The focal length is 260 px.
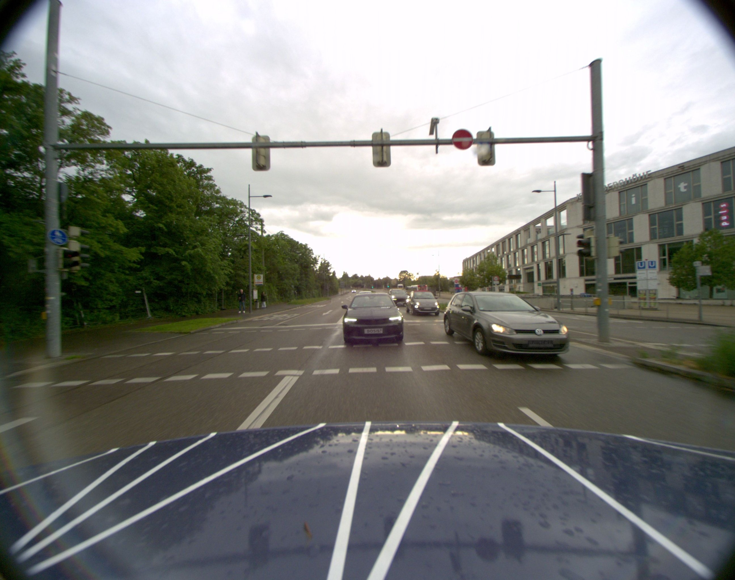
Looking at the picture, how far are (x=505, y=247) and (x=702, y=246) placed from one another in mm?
46441

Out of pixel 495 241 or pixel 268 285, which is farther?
pixel 495 241

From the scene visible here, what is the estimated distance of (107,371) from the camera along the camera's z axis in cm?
619

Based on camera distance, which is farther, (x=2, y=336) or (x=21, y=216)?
(x=21, y=216)

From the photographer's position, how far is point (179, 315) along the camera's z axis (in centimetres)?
1745

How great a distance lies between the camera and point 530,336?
5528 millimetres

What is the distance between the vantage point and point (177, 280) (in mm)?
16046

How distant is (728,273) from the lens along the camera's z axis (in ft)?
71.0

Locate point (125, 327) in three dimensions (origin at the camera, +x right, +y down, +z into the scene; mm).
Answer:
(-12632, 1776, 13393)

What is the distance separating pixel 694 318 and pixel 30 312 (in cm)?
3113

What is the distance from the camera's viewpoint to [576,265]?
4011cm

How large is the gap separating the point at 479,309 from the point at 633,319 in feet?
41.1

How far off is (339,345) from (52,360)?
7616mm

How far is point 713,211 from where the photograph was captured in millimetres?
28261

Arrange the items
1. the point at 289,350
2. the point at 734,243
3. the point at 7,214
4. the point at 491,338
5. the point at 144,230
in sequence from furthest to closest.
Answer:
1. the point at 734,243
2. the point at 144,230
3. the point at 7,214
4. the point at 289,350
5. the point at 491,338

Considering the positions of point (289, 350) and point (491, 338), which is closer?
point (491, 338)

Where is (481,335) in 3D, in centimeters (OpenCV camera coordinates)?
(256, 97, 585)

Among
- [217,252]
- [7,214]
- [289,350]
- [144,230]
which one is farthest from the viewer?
[217,252]

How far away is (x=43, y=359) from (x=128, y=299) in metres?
8.88

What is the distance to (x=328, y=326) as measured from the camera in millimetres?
12555

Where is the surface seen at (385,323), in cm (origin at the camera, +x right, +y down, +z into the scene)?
(52, 96, 799)

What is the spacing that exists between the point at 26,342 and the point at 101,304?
11.4ft

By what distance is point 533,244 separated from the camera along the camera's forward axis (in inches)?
2059
